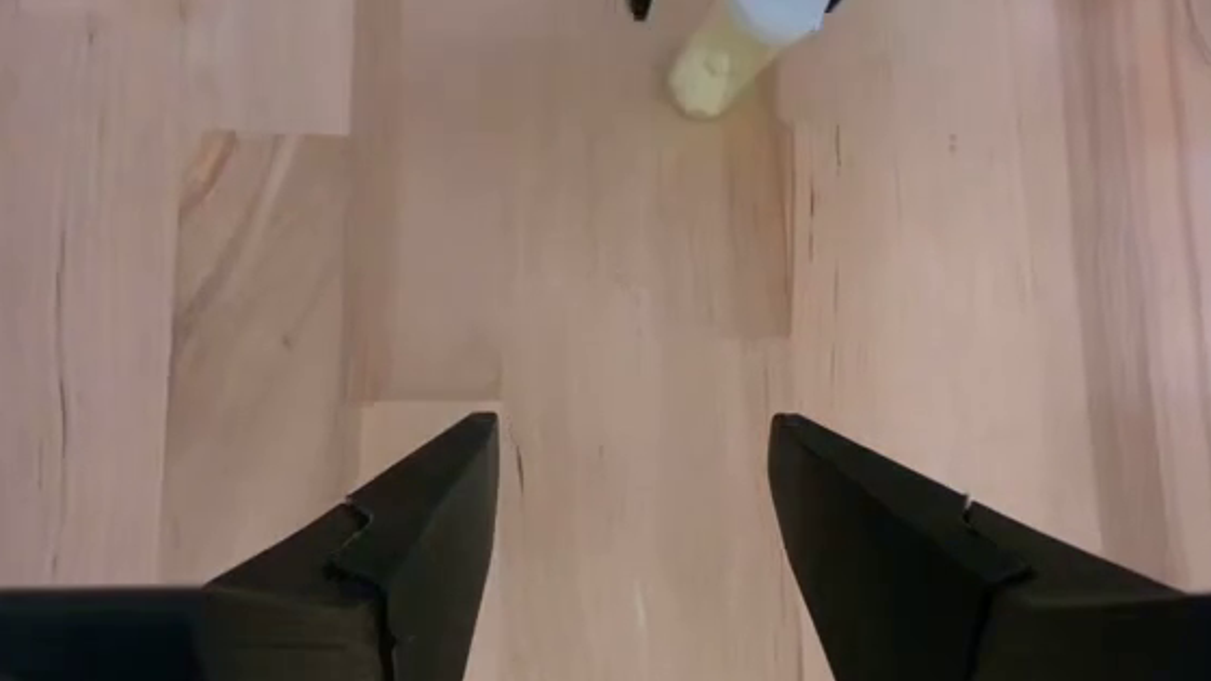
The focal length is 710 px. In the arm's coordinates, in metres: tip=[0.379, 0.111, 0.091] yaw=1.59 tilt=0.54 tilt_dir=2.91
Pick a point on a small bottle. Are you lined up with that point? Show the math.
Small bottle: at (766, 14)
Where the gripper would land: (563, 435)
Error right in the picture ≈ 0.040 m
Error up in the picture ≈ 0.101 m
Picture right, in the arm's axes = (cos(yaw), sin(yaw)) = (cos(1.59), sin(1.59)) = (-0.019, 1.000)
Picture up, in the arm's axes = (-sin(yaw), cos(yaw)) = (-1.000, -0.019)
Move = error right * picture right + error up * picture up = 0.040 * (-0.019, 1.000) + 0.101 * (-1.000, -0.019) = (-0.102, 0.038) m
Target = tip + move = (0.379, 0.111) + (-0.102, 0.038) = (0.277, 0.149) m
Distance to move = sqrt((-0.102)^2 + 0.038^2) = 0.109 m
Lined up (within 0.02 m)? 0.109 >= 0.02, so no
